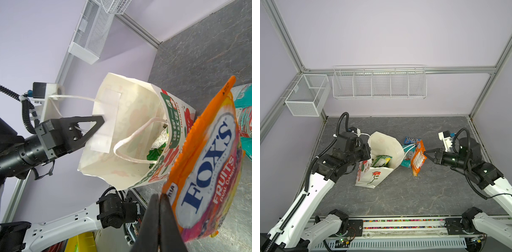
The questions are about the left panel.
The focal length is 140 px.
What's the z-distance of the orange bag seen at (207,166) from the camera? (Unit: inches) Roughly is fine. 4 inches.
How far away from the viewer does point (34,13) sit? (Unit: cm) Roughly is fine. 65 centimetres.
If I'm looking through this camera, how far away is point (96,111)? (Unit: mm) 329 millimetres.
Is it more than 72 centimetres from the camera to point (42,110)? No.
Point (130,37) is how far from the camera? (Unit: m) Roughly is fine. 0.78 metres.
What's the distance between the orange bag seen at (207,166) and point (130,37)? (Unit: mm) 842 millimetres.
